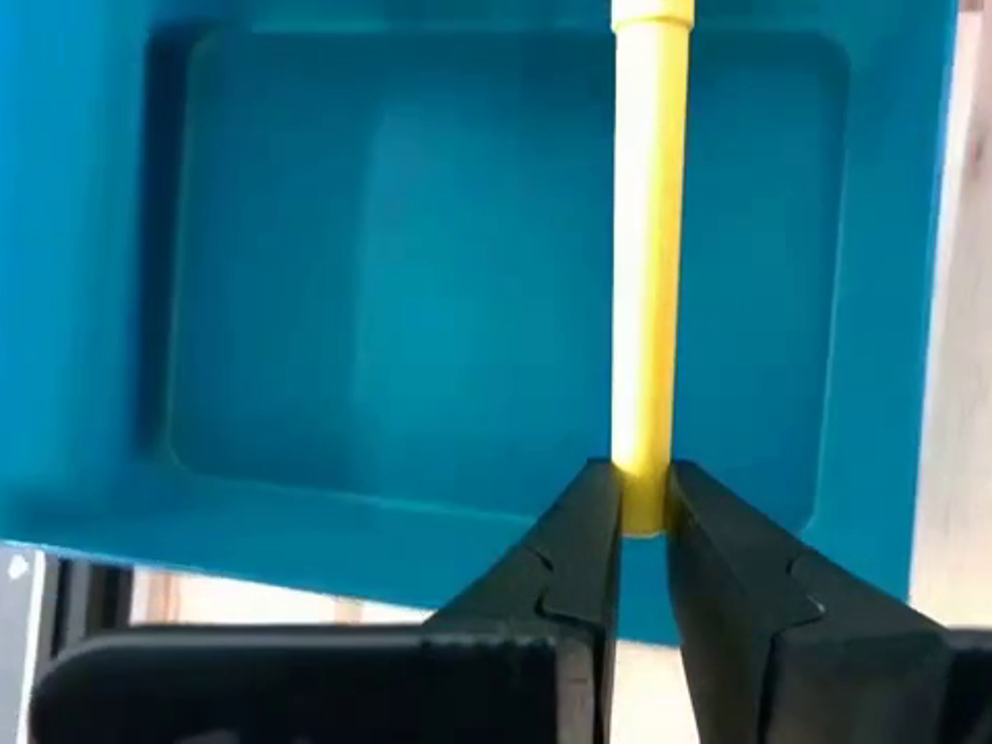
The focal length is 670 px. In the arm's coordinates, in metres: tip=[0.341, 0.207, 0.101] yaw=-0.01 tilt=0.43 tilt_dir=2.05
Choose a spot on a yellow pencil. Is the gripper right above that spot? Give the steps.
Yellow pencil: pixel (649, 246)
Going straight down, the gripper lands at: (696, 445)
Error right in the image ~ 0.002 m
Error up in the image ~ 0.038 m
Image right, in the arm's axes = (cos(yaw), sin(yaw)) = (cos(-0.01), sin(-0.01)) = (1.000, -0.010)
Image up, in the arm's axes = (-sin(yaw), cos(yaw)) = (0.010, 1.000)
Move = error right * image right + error up * image up = 0.002 * (1.000, -0.010) + 0.038 * (0.010, 1.000) = (0.002, 0.038) m
Goal = tip + move = (0.341, 0.207) + (0.002, 0.038) = (0.343, 0.245) m
Distance to move = sqrt(0.002**2 + 0.038**2) = 0.038 m
Lined up (within 0.02 m)? 0.038 >= 0.02, so no
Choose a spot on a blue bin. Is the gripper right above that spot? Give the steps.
Blue bin: pixel (238, 269)
Going straight down, the gripper lands at: (696, 445)
Error right in the image ~ -0.167 m
Error up in the image ~ 0.063 m
Image right, in the arm's axes = (cos(yaw), sin(yaw)) = (cos(-0.01), sin(-0.01)) = (1.000, -0.010)
Image up, in the arm's axes = (-sin(yaw), cos(yaw)) = (0.010, 1.000)
Move = error right * image right + error up * image up = -0.167 * (1.000, -0.010) + 0.063 * (0.010, 1.000) = (-0.166, 0.065) m
Goal = tip + move = (0.341, 0.207) + (-0.166, 0.065) = (0.175, 0.272) m
Distance to move = sqrt((-0.166)**2 + 0.065**2) = 0.178 m
Lined up (within 0.02 m)? 0.178 >= 0.02, so no
